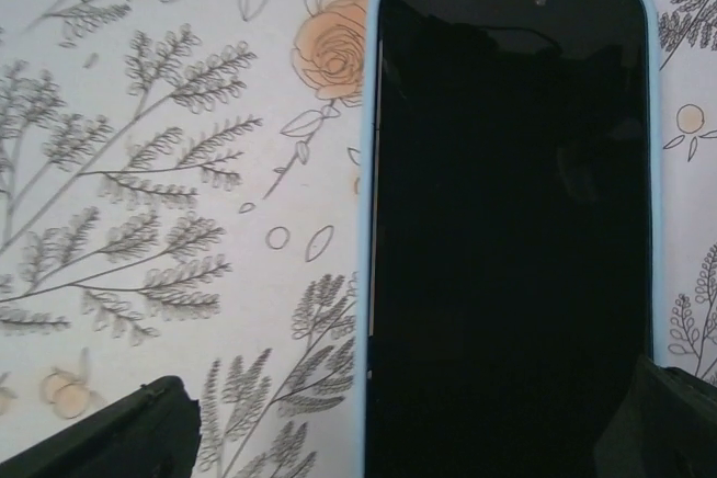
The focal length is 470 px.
Which is the closer one to the gripper tips, the light blue case near (x=653, y=159) or the phone near (x=511, y=272)?
(A) the light blue case
(B) the phone
Answer: B
